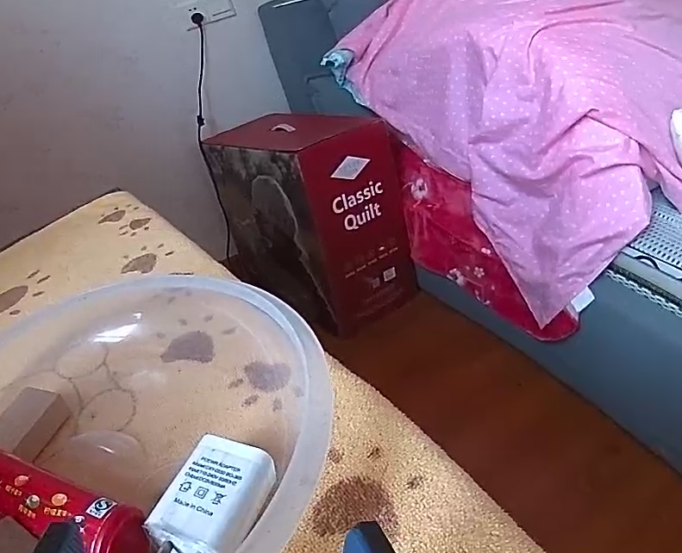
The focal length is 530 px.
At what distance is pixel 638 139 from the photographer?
2.758 feet

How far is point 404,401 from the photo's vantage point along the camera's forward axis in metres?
1.172

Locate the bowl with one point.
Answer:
(300,407)

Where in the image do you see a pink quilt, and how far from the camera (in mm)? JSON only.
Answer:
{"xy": [542, 104], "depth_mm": 917}

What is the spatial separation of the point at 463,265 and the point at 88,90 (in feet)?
3.753

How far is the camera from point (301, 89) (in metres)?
1.637

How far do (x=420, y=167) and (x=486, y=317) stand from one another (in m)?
0.410

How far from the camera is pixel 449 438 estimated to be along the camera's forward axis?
3.470 ft

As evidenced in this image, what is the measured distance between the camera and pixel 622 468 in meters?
0.909

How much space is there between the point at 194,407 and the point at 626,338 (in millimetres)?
931

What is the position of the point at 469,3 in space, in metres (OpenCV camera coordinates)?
(0.349, -0.688, 1.179)

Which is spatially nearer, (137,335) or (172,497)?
(172,497)

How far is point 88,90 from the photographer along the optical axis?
1381 millimetres

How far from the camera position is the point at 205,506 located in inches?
6.16

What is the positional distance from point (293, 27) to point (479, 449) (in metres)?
1.312

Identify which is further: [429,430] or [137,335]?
[429,430]

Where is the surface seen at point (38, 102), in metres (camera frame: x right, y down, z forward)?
(-0.827, -0.556, 1.312)

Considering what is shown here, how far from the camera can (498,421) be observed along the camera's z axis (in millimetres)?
1077
